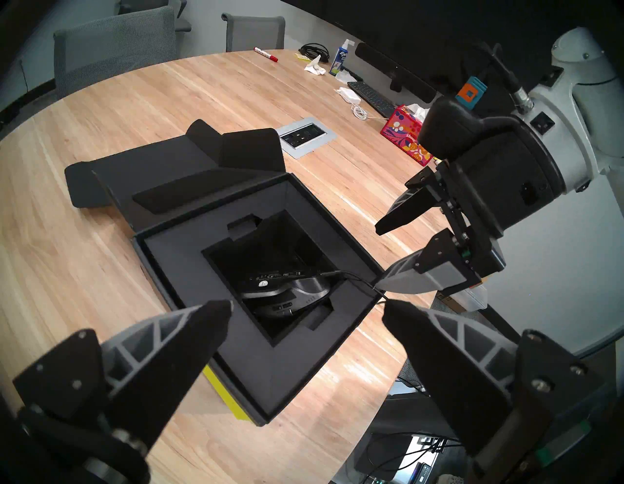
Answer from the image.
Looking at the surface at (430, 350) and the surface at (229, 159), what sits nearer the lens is the surface at (430, 350).
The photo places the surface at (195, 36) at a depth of 65.0 inches.
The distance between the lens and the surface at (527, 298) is 55.7 inches.
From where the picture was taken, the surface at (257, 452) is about 10.5 inches away.
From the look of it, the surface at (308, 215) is 12.8 inches from the camera.
